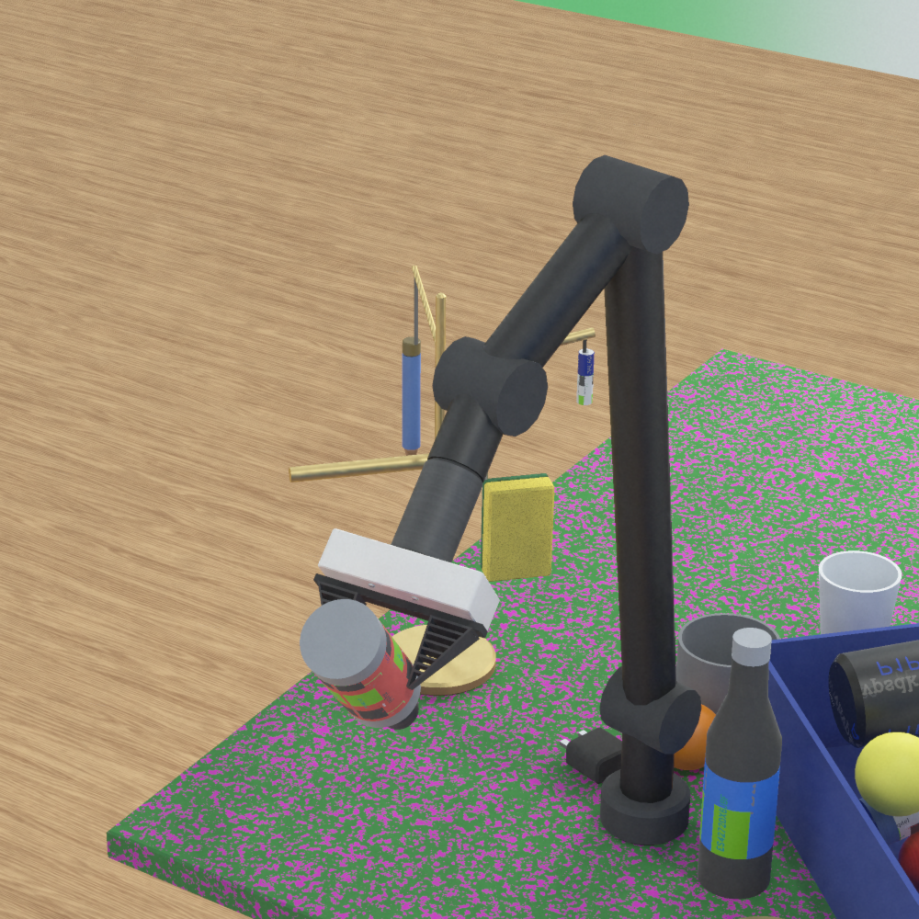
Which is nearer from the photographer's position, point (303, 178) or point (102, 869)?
point (102, 869)

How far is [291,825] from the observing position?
82.17 inches

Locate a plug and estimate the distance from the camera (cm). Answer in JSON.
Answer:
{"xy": [594, 754], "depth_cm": 214.2}

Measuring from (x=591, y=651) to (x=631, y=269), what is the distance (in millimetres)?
631

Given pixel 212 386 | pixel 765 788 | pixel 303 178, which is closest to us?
pixel 765 788

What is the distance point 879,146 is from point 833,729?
13.665ft

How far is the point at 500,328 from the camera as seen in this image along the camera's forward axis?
1.793 m

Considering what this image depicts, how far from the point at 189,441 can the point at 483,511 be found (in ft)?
8.854

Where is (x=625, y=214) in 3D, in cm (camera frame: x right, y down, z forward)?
(11.8, -17.5, 175.9)

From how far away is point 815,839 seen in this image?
6.614 feet

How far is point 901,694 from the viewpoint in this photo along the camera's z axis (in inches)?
80.08

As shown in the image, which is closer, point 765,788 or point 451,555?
point 451,555

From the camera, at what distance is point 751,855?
1.986 meters

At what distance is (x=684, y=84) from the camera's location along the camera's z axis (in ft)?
21.540

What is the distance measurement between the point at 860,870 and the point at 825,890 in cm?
9.0

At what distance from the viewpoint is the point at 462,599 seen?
171.2 centimetres

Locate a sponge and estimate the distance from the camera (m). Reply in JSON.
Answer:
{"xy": [516, 527], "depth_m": 2.039}

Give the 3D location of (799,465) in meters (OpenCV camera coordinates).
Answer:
(0.370, 0.007, 2.681)

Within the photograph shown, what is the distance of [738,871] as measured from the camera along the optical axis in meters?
1.992
